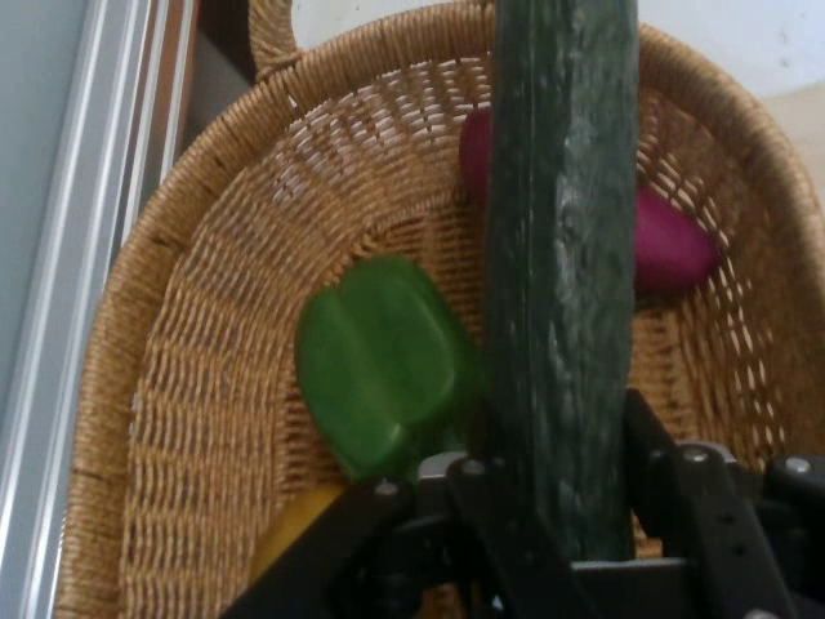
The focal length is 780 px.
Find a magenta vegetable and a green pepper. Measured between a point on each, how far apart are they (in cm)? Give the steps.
Magenta vegetable: at (672, 243), depth ~ 27.4 cm
Green pepper: at (380, 364), depth ~ 26.4 cm
Gap in the image plane ~ 11.0 cm
Depth gap = 27.4 - 26.4 = 1.0 cm
Distance = sqrt(gap in the image plane**2 + depth gap**2) = sqrt(11.0**2 + 1.0**2) = 11.0 cm
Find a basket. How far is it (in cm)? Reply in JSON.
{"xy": [194, 424], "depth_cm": 32.5}
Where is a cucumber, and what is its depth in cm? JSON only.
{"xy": [562, 258], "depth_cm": 15.9}
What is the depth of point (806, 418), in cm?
23.2
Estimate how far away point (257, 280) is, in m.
0.35
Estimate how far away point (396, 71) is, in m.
0.33
